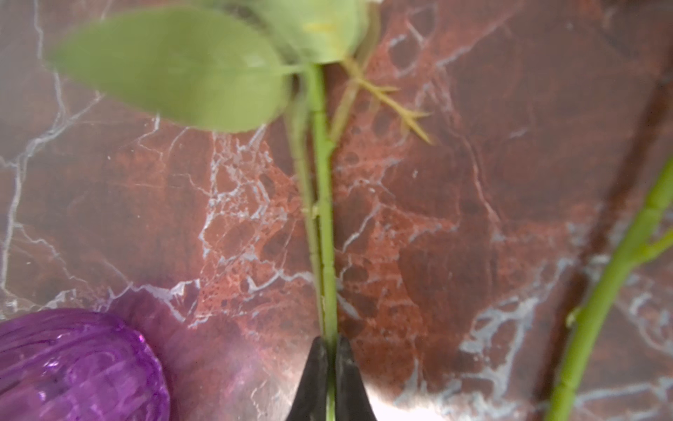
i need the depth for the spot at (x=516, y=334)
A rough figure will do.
82 mm
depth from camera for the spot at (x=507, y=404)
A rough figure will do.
83 mm
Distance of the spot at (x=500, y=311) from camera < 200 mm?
yes
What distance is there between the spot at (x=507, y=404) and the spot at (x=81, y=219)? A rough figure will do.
221 mm
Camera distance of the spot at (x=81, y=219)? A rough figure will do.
137 mm
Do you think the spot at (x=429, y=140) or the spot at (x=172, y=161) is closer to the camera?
the spot at (x=429, y=140)
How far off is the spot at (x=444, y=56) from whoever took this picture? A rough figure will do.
87 mm
